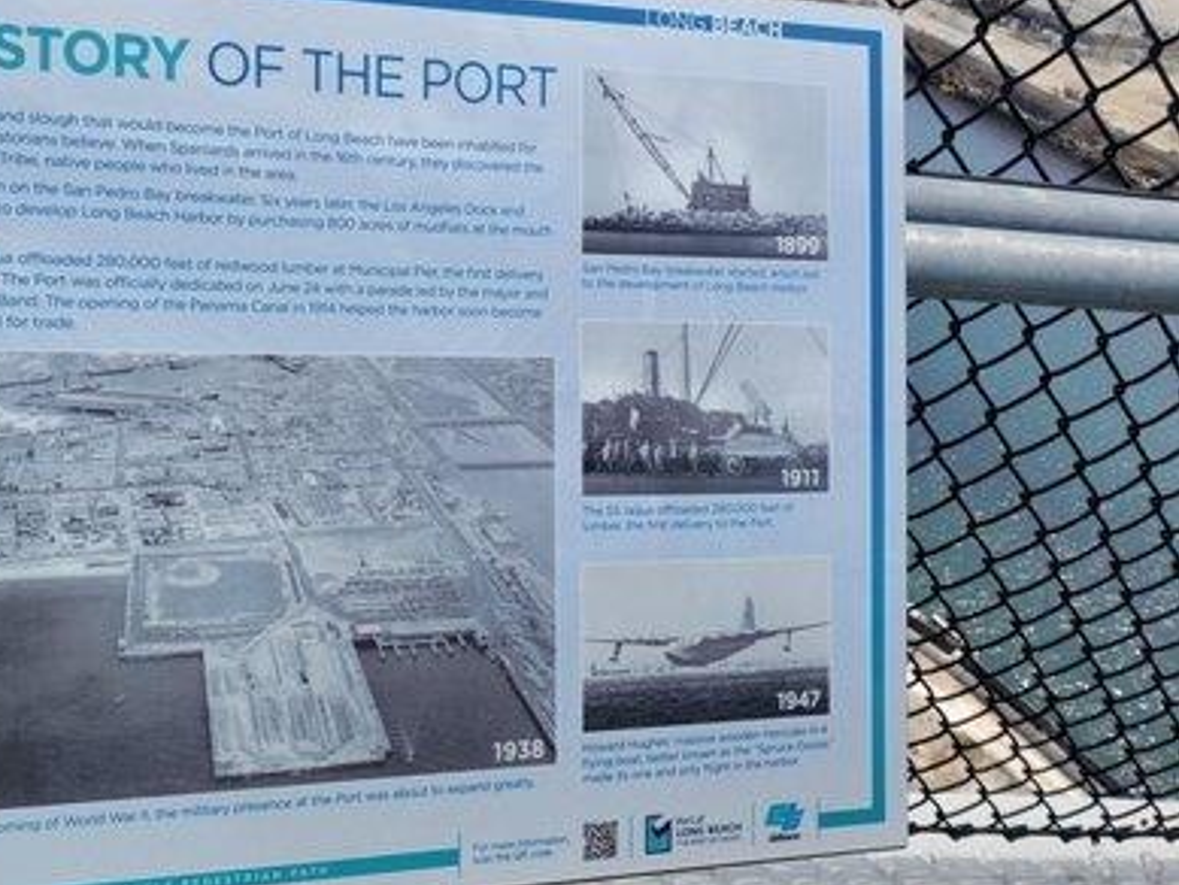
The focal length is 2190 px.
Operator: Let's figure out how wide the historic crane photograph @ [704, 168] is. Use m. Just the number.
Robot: 0.19
